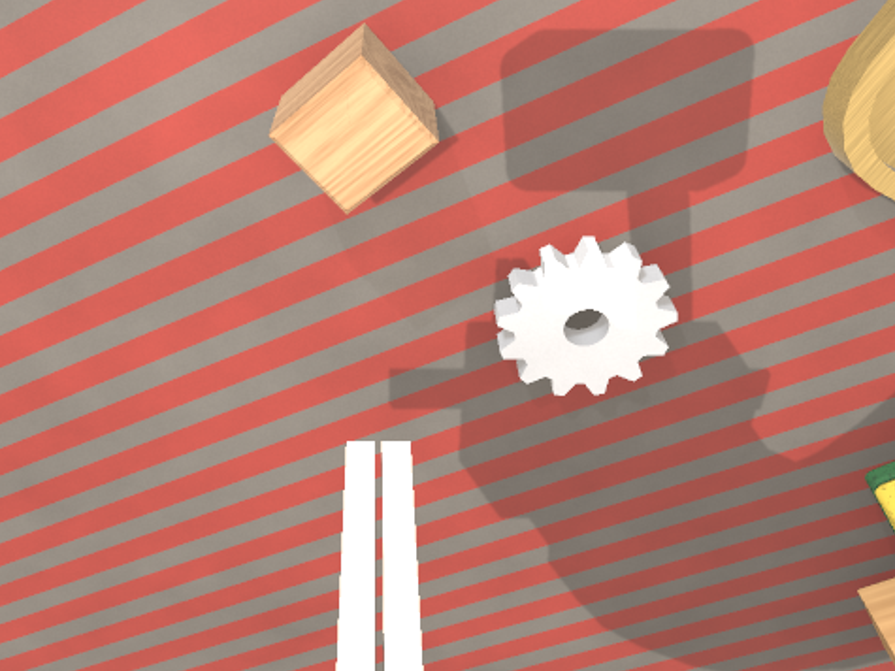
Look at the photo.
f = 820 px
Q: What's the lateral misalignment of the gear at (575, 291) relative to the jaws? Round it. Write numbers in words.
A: Right six centimetres.
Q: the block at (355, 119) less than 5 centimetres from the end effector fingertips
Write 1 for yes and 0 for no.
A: 0
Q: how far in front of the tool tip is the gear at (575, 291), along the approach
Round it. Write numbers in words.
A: Thirteen centimetres.
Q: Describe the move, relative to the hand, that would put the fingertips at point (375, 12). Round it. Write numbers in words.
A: Left zero centimetres / up two centimetres / forward fourteen centimetres.
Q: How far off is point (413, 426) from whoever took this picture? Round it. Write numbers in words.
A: Twenty-eight centimetres.
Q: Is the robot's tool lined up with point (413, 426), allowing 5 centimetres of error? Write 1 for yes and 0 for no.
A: 0
